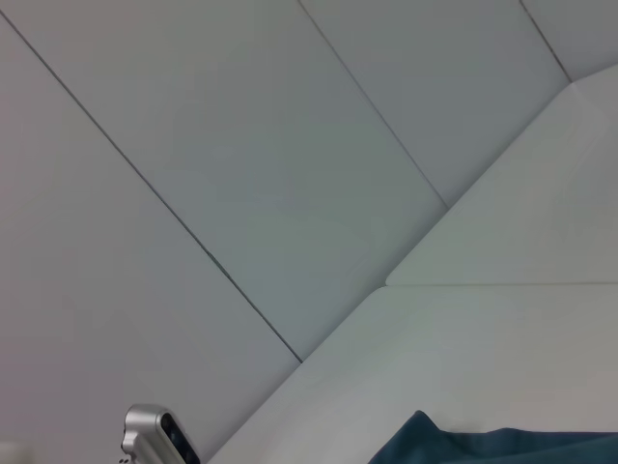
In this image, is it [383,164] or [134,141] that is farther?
[383,164]

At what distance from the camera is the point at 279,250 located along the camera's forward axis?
0.933m

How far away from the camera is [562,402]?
1.544 ft

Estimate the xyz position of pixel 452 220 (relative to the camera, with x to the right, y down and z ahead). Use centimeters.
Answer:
(23.2, -2.3, 98.6)

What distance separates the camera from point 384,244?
101.0 cm

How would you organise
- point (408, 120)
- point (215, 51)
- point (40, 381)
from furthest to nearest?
point (408, 120), point (215, 51), point (40, 381)

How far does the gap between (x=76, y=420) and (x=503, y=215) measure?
26.08 inches

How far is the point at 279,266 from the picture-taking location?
3.051 feet

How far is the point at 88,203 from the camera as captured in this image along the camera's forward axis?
82.4 centimetres

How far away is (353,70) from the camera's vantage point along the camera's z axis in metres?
1.035

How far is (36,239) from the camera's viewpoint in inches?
31.09

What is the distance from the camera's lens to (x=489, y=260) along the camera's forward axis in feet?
2.520

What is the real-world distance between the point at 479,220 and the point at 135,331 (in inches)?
21.13

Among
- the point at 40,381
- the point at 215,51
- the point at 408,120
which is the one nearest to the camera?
the point at 40,381

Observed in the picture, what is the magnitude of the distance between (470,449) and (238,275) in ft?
1.615

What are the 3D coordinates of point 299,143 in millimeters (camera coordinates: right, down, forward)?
(-24, -152, 974)

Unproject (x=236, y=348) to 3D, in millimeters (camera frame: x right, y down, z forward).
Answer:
(-119, 173, 890)

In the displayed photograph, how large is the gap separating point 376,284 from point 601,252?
428 mm

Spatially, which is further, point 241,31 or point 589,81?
point 589,81

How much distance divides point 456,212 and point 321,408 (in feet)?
1.426

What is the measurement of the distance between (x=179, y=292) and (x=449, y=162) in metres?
0.548

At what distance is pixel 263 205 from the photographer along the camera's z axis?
93.3 centimetres
